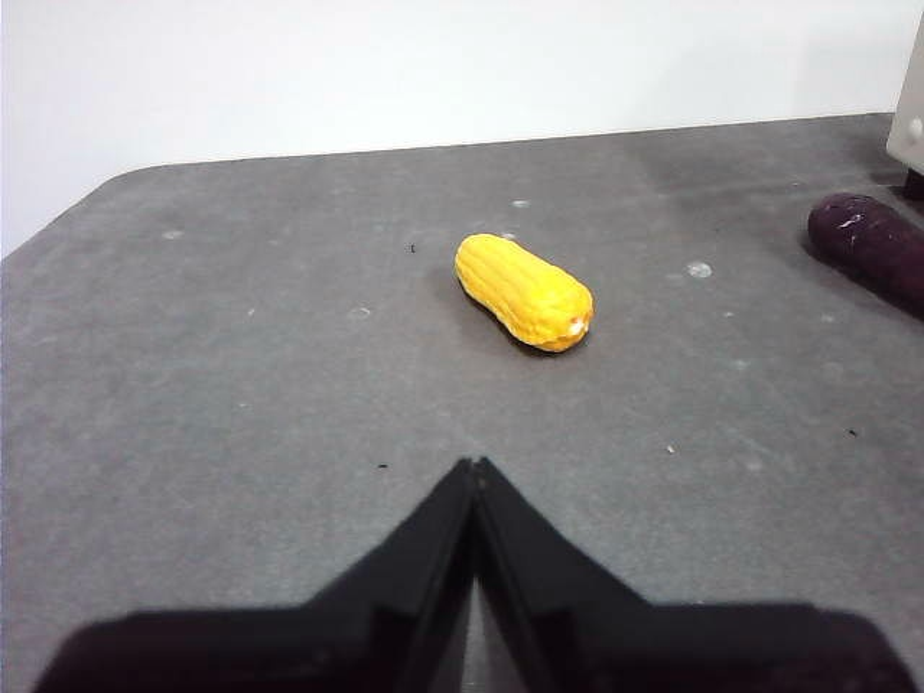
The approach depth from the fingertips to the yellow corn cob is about 243 millimeters.
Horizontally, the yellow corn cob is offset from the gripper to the right.
